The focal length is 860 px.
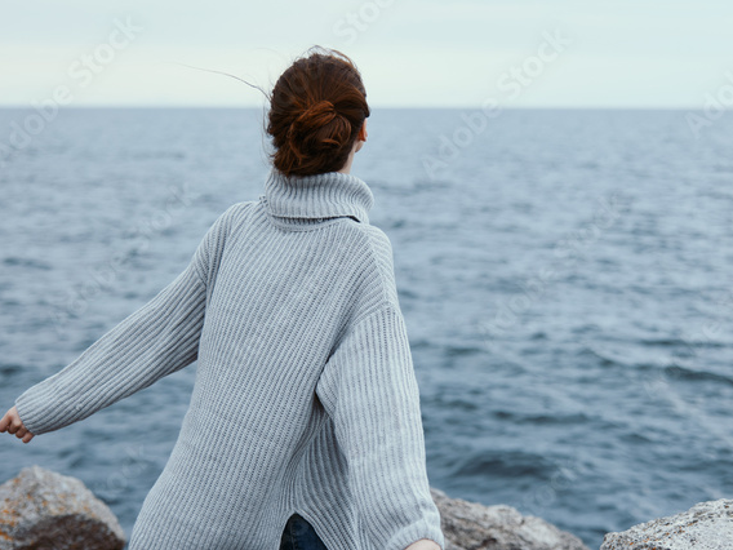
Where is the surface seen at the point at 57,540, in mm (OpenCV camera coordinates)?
(-2351, 2025, 6570)

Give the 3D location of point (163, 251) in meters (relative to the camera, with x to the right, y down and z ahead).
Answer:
(-7.09, -0.82, 30.43)

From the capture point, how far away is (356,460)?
236cm

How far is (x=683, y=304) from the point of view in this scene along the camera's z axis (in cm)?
2178

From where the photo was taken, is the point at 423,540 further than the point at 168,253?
No

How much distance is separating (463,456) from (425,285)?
11430 millimetres

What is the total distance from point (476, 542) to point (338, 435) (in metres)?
4.54

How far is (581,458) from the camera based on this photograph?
1296 cm

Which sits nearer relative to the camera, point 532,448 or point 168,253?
point 532,448

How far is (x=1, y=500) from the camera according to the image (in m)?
6.71

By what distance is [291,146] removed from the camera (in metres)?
2.59

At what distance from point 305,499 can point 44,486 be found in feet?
15.9

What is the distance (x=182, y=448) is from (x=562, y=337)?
1763 cm

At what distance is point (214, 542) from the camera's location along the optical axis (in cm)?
254

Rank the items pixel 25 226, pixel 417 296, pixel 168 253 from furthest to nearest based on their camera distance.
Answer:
pixel 25 226 → pixel 168 253 → pixel 417 296

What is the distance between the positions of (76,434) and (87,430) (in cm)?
21

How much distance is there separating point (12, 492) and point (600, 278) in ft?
69.8

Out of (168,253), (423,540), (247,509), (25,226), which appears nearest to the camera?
(423,540)

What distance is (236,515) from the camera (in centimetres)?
255

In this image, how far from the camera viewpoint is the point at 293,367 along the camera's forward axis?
258cm

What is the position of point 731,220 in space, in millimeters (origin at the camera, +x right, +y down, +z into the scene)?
(15632, -2351, 36112)

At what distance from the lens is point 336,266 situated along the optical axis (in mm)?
2606

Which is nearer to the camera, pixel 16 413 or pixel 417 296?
pixel 16 413
